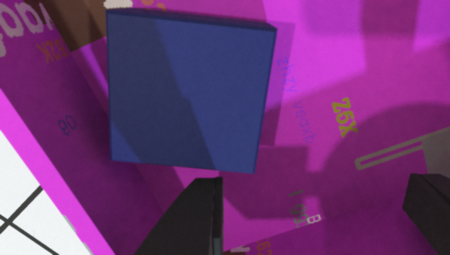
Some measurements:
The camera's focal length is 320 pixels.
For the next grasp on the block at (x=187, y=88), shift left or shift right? left
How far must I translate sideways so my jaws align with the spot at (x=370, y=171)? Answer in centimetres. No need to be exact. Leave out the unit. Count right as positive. 3
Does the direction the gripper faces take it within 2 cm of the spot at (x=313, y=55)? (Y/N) N.
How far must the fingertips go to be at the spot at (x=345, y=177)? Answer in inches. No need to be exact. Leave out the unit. 1
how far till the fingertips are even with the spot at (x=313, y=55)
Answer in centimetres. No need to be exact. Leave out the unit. 2
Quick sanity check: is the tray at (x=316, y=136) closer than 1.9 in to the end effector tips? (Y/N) Y.
